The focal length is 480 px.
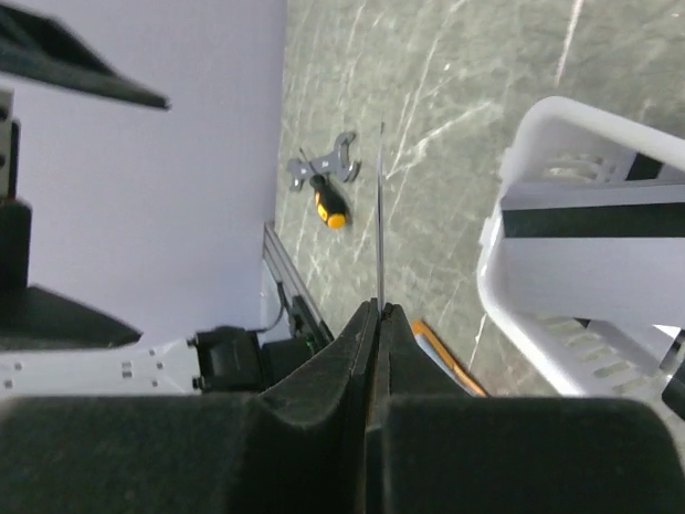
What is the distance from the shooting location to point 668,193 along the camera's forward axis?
159 mm

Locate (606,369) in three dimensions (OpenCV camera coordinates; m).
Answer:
(0.110, 0.047, 0.189)

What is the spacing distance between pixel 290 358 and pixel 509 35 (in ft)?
1.39

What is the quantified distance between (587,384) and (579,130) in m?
0.10

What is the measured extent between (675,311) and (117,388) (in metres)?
0.47

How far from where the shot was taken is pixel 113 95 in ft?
0.55

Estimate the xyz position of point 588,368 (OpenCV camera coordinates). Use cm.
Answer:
(10.2, 4.7, 18.9)

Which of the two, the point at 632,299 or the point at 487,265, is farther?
the point at 487,265

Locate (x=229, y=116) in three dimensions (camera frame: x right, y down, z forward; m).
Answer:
(-0.162, -0.204, 0.719)

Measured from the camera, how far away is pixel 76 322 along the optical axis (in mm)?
201

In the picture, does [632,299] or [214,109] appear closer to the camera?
[632,299]

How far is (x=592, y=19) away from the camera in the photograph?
0.20 meters

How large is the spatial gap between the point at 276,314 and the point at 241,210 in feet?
0.58

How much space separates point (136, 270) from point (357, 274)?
45.1 centimetres

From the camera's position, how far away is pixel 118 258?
2.519ft

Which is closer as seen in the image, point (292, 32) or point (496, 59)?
point (496, 59)

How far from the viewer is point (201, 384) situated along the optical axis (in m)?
0.52

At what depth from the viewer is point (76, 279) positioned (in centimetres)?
76.0

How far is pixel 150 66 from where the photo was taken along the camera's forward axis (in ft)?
2.14

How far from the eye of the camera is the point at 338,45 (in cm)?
48.3

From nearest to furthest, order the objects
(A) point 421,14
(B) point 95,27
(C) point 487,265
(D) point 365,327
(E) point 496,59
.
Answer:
(D) point 365,327 < (C) point 487,265 < (E) point 496,59 < (A) point 421,14 < (B) point 95,27

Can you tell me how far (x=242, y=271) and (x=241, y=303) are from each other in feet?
0.22

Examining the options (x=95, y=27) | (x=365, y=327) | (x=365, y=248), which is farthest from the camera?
(x=95, y=27)
